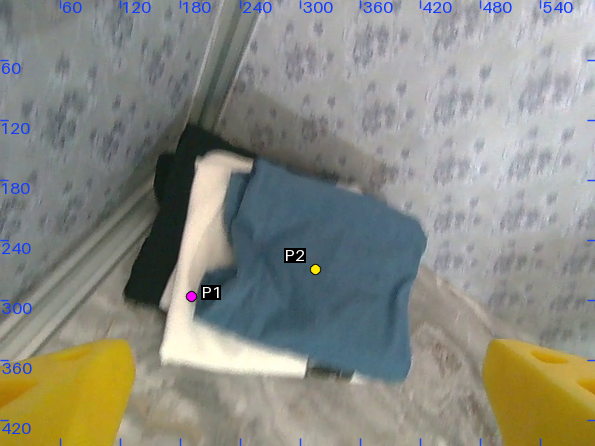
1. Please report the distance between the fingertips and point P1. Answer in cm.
Approx. 26.2 centimeters.
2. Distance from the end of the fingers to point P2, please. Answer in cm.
Approx. 27.6 centimeters.
